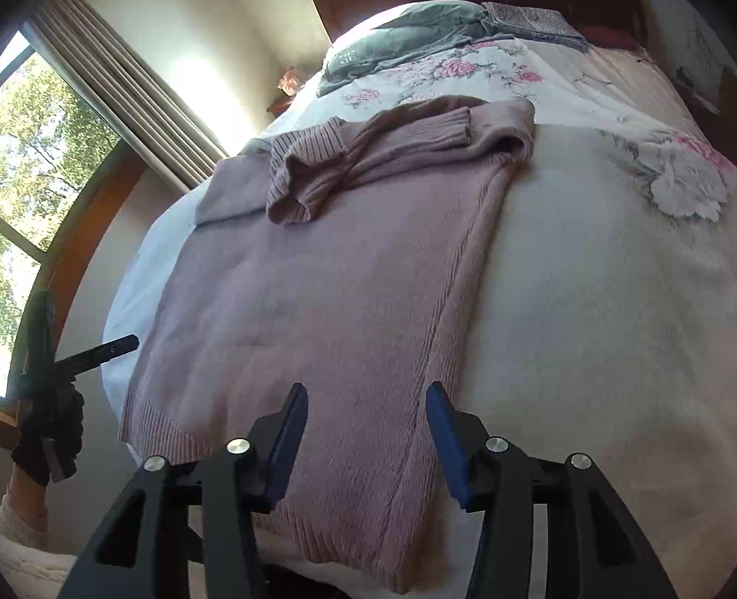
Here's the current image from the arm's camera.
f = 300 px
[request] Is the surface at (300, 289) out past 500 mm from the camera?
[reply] nope
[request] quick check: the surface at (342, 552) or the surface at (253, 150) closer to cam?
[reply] surface at (342, 552)
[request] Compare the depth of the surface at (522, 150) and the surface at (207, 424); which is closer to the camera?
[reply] surface at (522, 150)
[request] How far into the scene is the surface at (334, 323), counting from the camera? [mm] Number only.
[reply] 208
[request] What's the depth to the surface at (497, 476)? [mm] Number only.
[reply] 63
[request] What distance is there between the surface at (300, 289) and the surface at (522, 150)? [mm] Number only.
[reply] 220
